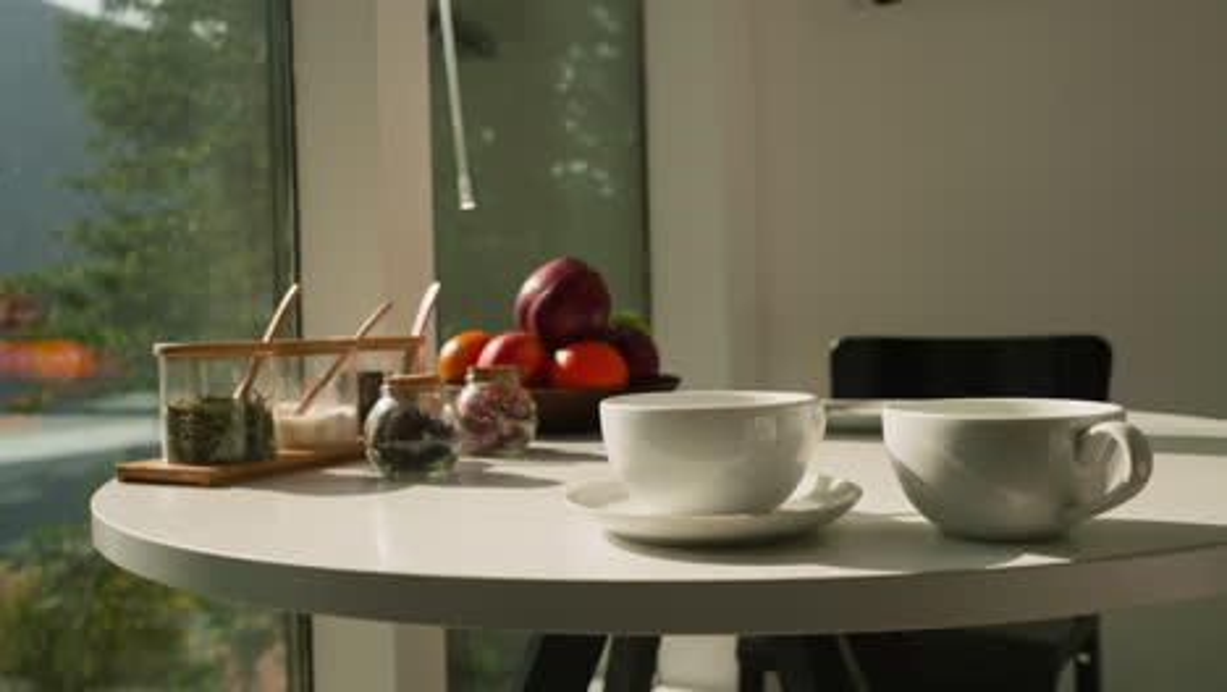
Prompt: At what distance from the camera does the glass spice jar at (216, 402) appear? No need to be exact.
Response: It's roughly 123 cm from the lens.

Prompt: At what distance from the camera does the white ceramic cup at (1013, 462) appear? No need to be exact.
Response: It's roughly 90 cm from the lens.

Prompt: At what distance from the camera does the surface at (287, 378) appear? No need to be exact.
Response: It's roughly 130 cm from the lens.

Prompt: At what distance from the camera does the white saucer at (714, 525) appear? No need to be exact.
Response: It's roughly 91 cm from the lens.

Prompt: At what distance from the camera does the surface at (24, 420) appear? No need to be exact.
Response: It's roughly 151 cm from the lens.

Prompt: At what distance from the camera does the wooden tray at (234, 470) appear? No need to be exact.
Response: It's roughly 119 cm from the lens.

